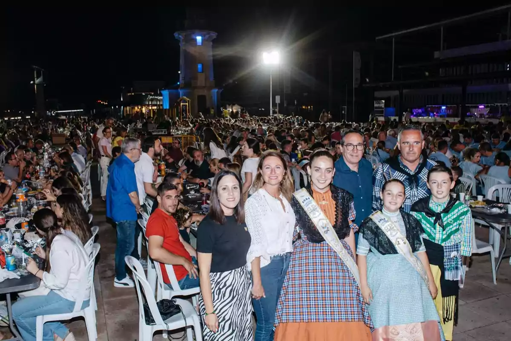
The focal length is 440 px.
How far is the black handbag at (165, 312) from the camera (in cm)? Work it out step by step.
Edges: (144, 315), (180, 308)
True span ~ 30.8 cm
Span in the image = sqrt((180 - 144)**2 + (315 - 308)**2) = 37 px
Distance = focal length * true span / span in the image = 440 * 30.8 / 37 = 366.3 cm
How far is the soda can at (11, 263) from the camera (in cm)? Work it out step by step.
Edges: (10, 254), (11, 271)
True span ~ 14.6 cm
Span in the image = sqrt((11 - 10)**2 + (271 - 254)**2) = 17 px
Distance = focal length * true span / span in the image = 440 * 14.6 / 17 = 377.9 cm
